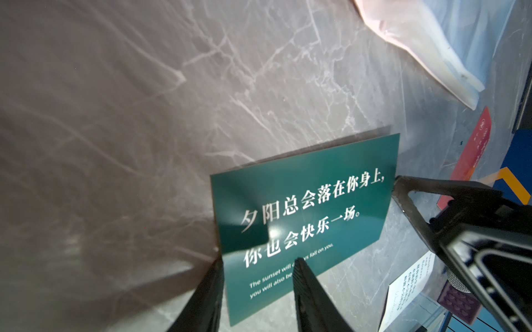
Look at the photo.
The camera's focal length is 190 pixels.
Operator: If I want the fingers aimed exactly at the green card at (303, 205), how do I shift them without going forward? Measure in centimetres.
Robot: right 2.7 cm, up 1.4 cm
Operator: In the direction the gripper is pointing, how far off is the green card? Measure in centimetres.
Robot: 2.9 cm
